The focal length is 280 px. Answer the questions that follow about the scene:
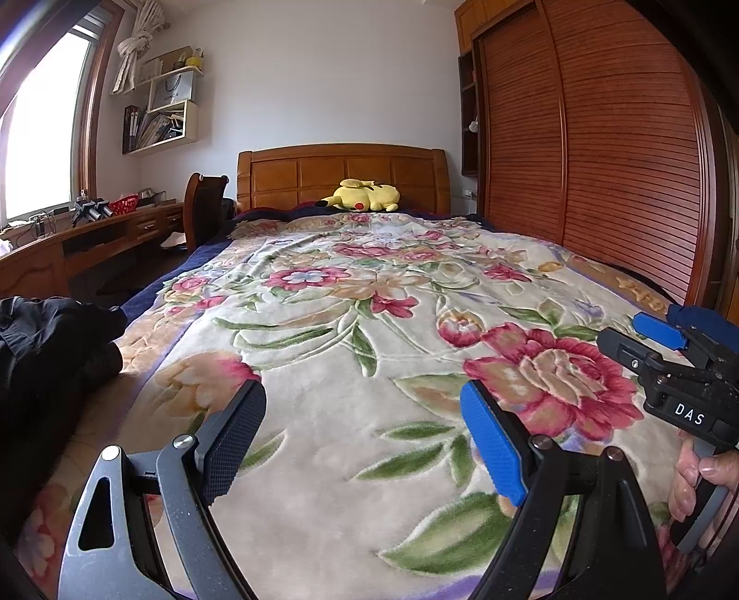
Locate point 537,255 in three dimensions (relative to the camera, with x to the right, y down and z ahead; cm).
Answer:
(55.0, -17.1, 75.9)

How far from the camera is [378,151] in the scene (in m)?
1.669

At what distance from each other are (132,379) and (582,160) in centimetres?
144.1

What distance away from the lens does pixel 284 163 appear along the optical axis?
1.597m

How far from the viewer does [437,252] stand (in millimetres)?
917

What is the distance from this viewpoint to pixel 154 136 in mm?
1241

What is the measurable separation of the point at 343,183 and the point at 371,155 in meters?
0.350

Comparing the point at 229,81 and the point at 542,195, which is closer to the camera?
the point at 542,195

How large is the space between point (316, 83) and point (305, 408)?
2031 mm

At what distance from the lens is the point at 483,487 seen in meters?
0.187

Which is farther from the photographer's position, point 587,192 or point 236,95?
point 236,95

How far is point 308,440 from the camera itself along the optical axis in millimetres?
241

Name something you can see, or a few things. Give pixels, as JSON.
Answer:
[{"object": "white paper bag", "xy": [172, 90]}]

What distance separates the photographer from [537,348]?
1.193 feet

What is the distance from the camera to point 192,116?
1.318m

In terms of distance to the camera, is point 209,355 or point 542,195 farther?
point 542,195

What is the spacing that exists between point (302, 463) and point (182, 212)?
1.919m

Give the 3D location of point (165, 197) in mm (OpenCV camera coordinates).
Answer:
(-1410, -808, 1581)
